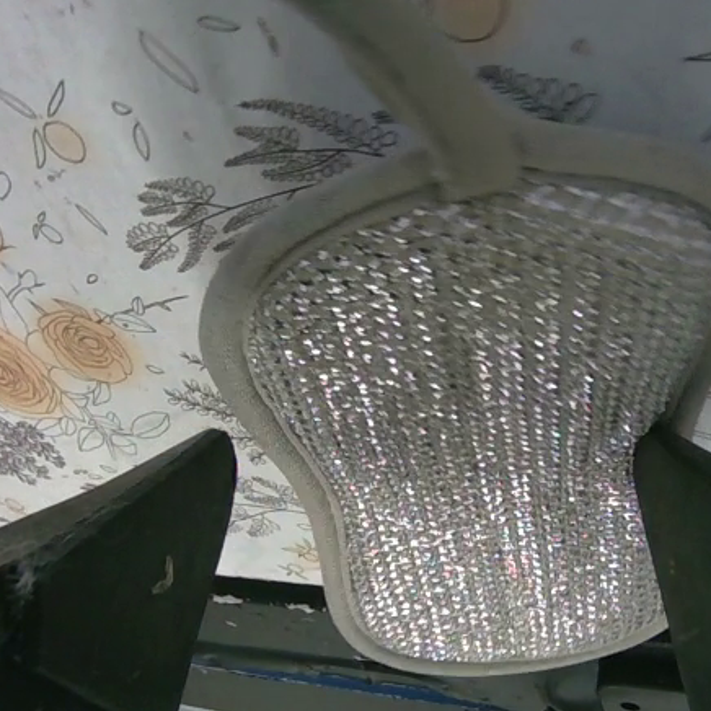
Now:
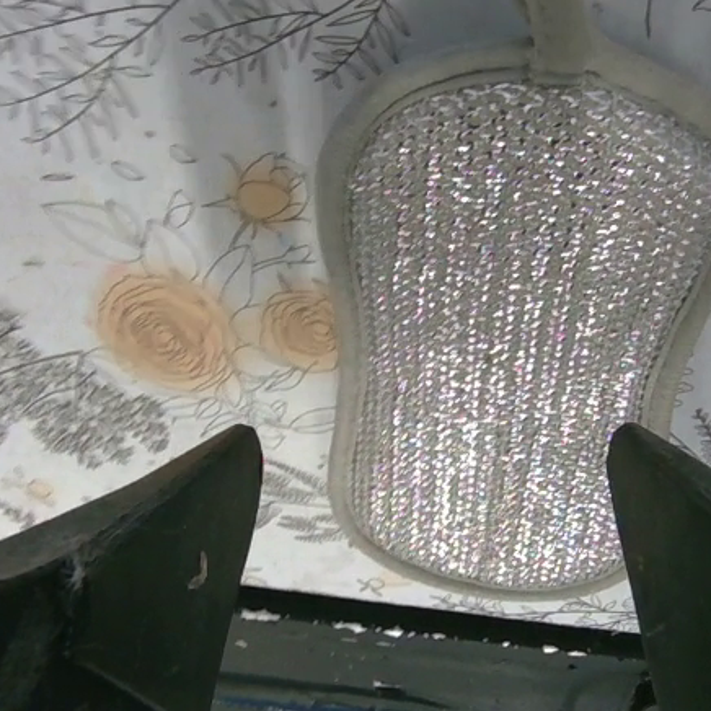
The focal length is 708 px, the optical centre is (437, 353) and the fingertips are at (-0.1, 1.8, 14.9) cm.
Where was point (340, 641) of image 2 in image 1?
[301, 620]
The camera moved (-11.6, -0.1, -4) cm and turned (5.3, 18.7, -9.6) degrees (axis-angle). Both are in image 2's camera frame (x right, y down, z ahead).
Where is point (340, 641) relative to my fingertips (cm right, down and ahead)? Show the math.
In image 1: (301, 620)
Lens distortion: small
With the camera's turn undone = (301, 620) rotated by (-5.3, -18.7, 9.6) degrees = (-37, 690)
Shift in x = -37 − 340 = -377 px
Pixels from centre = -37 − 437 = -474 px
Depth = (focal length × move right − pixels from centre × move ahead) ÷ shift = (708 × (-11.6) − (-474) × (-4)) ÷ (-377) = (-8212.8 − 1896) ÷ (-377) = -10108.8 ÷ (-377) = 26.8 cm
Right of the camera = (x − centre x) × depth ÷ focal length = (340 − 437) × 26.8 ÷ 708 = -3.7 cm
Down from the camera = (y − centre y) × depth ÷ focal length = (641 − 353) × 26.8 ÷ 708 = 10.9 cm
From the fingertips = (right, down, depth) − fingertips = (-3.7, 10.9, 26.8) − (-0.1, 1.8, 14.9) = (-3.6, 9.1, 11.9) cm
If I closed now, would that point be between the fingertips? no
